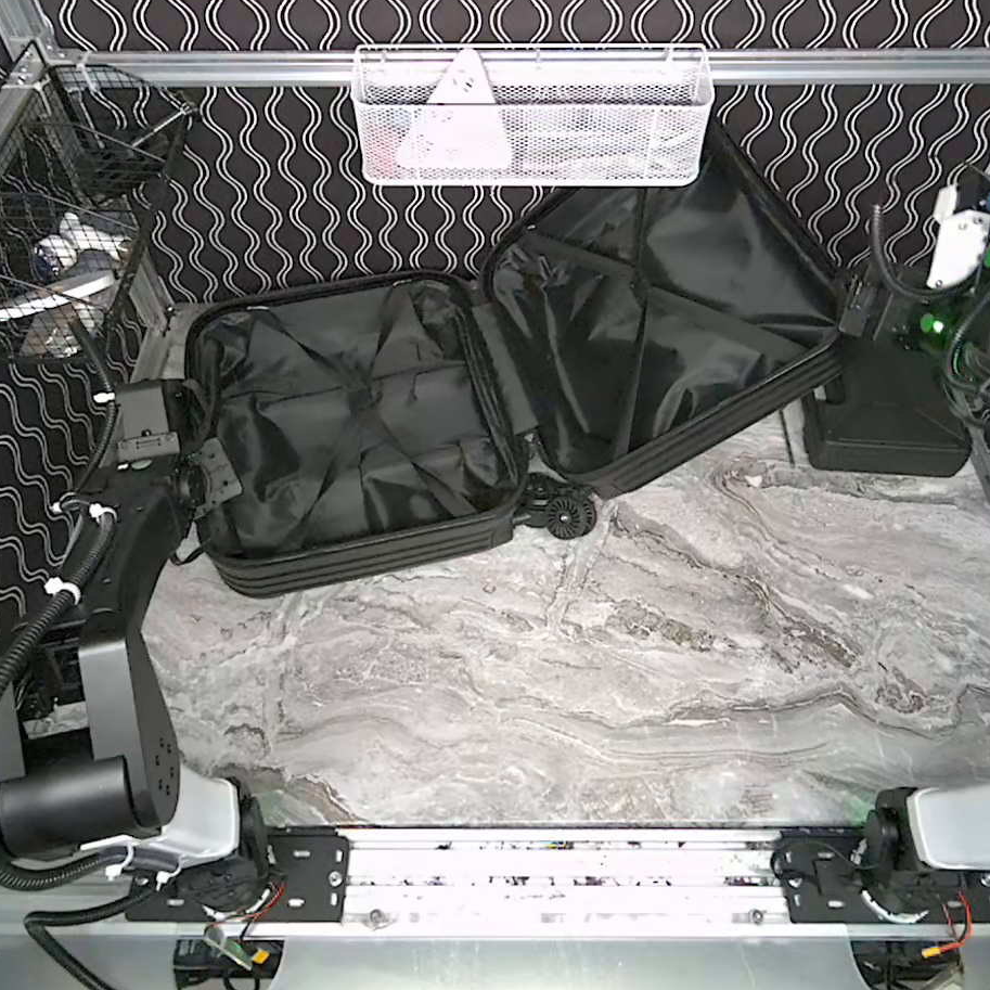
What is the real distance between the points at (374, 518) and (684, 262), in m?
0.50
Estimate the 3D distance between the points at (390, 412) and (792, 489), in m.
0.53
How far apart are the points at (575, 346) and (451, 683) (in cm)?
45.6
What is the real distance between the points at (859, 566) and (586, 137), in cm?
60.9
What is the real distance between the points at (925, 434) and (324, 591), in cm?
76.1
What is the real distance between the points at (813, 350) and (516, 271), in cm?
46.2
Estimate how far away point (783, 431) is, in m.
1.08
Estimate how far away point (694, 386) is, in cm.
95.5
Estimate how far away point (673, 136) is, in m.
0.96
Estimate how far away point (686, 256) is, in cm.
101.7
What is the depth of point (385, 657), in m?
0.89
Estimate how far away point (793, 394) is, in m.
0.84
